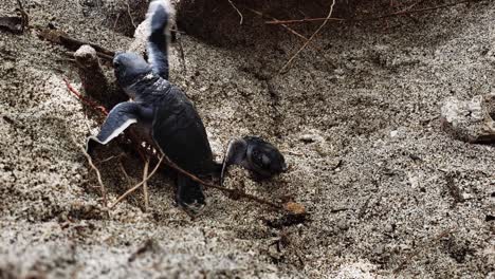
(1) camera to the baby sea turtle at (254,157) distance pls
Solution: It's about 424 millimeters away.
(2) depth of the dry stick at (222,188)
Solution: About 398 millimeters.
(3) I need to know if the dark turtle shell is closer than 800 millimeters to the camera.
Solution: yes
